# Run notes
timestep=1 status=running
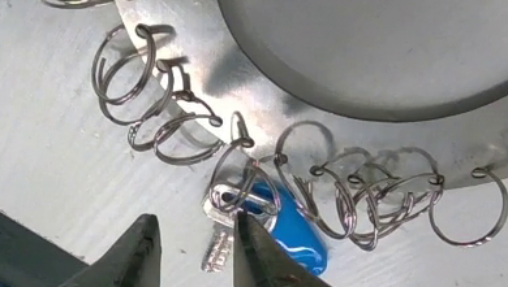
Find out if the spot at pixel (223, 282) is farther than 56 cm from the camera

No

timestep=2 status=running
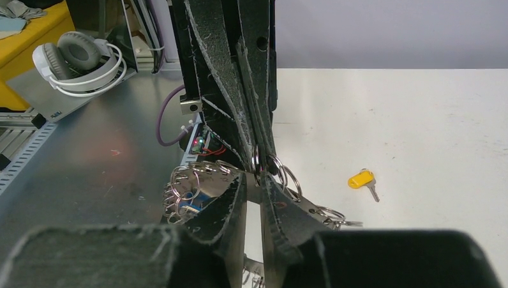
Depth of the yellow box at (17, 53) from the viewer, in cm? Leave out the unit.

184.9

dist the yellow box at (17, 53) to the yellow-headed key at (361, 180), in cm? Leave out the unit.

234.7

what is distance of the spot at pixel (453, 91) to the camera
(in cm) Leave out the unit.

61.9

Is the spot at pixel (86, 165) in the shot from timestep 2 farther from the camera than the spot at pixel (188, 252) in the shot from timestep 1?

Yes

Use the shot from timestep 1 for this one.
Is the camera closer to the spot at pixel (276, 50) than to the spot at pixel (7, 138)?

Yes

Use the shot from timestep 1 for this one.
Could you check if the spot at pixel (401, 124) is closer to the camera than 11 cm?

No

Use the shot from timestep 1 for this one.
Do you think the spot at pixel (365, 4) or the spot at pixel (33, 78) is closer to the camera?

spot at pixel (365, 4)

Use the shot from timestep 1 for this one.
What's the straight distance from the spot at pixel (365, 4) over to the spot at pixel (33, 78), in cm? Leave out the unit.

10.1

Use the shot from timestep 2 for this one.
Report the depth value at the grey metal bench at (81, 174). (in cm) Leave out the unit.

53.8

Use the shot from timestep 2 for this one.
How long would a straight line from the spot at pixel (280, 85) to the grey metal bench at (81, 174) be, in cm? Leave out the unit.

47.5

